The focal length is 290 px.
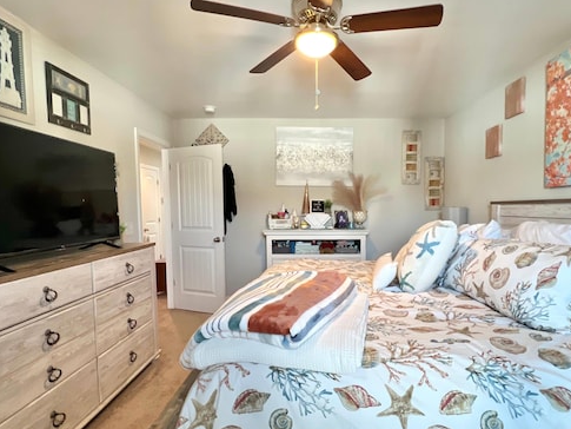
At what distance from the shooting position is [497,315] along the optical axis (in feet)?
3.62

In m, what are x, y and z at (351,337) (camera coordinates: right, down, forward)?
(0.21, 0.38, 0.85)

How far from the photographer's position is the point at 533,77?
79.7 inches

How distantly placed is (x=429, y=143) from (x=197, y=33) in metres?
2.88

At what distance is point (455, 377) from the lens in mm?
735

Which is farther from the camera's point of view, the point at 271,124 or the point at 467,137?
the point at 271,124

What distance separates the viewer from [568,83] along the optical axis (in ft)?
5.61

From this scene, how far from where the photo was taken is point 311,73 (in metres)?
2.46

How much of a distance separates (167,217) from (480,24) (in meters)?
3.45

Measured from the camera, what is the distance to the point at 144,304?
7.28 feet

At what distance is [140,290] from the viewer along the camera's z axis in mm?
2182

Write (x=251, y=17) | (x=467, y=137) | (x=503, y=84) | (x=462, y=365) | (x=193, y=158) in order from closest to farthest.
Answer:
(x=462, y=365), (x=251, y=17), (x=503, y=84), (x=467, y=137), (x=193, y=158)

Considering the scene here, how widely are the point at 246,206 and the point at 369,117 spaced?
1.90 metres

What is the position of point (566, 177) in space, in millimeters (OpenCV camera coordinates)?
(1800, -234, 1686)

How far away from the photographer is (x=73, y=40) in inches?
84.5

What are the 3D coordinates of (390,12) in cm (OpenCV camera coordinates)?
(50, -94, 137)

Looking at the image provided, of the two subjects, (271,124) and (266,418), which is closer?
(266,418)

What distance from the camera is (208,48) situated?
2.14m

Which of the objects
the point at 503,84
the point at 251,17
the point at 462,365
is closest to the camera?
the point at 462,365

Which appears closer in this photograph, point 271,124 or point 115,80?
point 115,80

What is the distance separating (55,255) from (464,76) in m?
3.20

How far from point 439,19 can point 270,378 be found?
167cm

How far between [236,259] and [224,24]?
2632 mm
